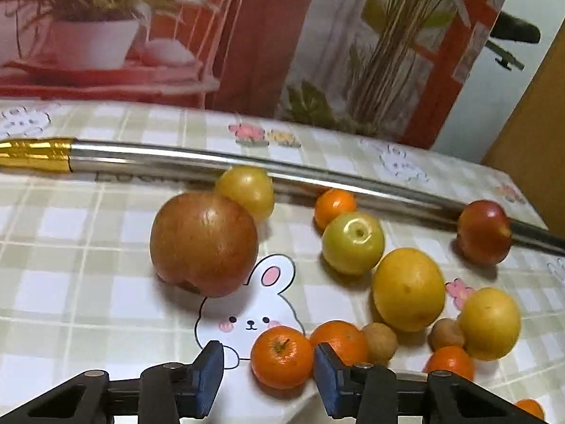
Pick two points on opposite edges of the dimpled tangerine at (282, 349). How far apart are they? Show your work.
Real size ≈ 3.6 cm
Endpoints: (277, 391), (286, 326)
Size in pixels = √((286 − 277)² + (391 − 326)²) = 66 px
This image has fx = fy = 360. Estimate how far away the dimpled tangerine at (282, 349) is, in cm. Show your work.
Distance from the camera = focal length × real size ÷ size in pixels = 360 × 3.6 ÷ 66 = 19.6 cm
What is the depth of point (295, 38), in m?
0.503
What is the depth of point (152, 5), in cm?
40.4
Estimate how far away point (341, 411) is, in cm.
10.1
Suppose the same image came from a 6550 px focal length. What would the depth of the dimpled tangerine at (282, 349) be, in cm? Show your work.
Distance from the camera = focal length × real size ÷ size in pixels = 6550 × 3.6 ÷ 66 = 357.3 cm
